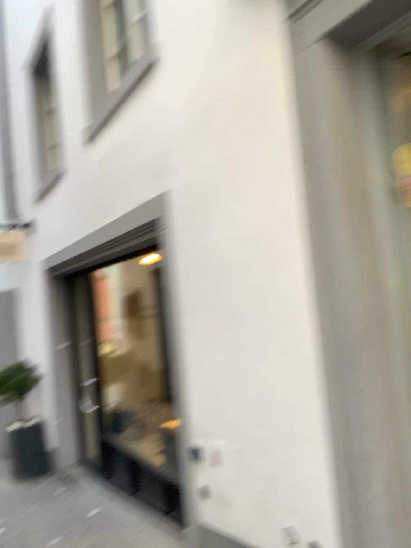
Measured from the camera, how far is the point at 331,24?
171 centimetres

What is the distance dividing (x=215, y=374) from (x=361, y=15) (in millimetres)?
1704

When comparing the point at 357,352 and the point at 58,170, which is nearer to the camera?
the point at 357,352

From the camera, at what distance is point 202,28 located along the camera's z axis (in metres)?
2.33

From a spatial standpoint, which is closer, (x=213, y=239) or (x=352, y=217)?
(x=352, y=217)

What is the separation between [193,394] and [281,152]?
4.67 feet

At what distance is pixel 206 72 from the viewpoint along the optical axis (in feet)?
7.63

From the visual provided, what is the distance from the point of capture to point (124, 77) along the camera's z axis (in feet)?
11.1

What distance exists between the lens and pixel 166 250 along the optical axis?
9.13 feet

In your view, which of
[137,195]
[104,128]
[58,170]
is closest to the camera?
[137,195]

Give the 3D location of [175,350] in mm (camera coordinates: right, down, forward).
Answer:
(-173, 442, 2769)

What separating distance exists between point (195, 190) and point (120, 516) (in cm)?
308

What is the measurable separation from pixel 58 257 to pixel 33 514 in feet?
8.06

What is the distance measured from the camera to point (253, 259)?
2.13 metres

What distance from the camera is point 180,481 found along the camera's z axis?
2876 mm

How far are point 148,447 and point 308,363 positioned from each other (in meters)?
3.02

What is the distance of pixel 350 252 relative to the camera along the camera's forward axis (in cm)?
179

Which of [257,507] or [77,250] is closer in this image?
[257,507]

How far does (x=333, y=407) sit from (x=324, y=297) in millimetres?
417

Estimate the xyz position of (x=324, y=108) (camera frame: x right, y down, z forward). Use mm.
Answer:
(451, -629, 1798)

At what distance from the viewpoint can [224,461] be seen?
2439 mm

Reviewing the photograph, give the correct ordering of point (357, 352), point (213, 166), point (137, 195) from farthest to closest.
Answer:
point (137, 195) > point (213, 166) > point (357, 352)

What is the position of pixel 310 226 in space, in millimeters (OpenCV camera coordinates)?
(410, -187, 1850)
